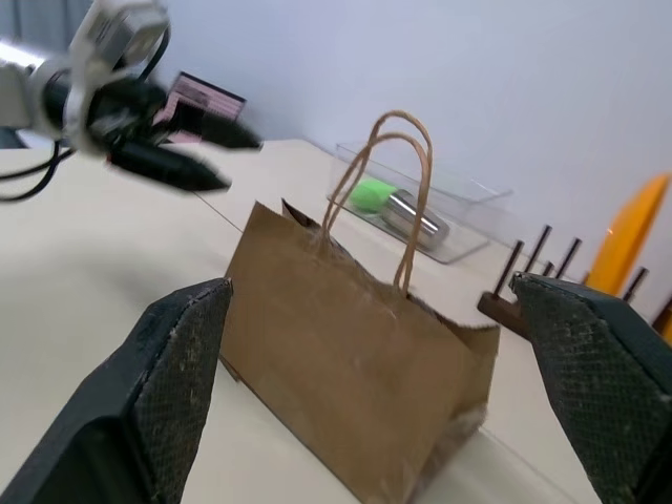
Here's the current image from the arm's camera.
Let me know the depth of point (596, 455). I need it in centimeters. 7.1
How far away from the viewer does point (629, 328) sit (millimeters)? 69
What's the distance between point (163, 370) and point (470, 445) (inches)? 11.8
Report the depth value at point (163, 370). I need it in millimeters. 65
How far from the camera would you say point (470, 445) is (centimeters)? 30.3
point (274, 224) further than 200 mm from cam Yes.
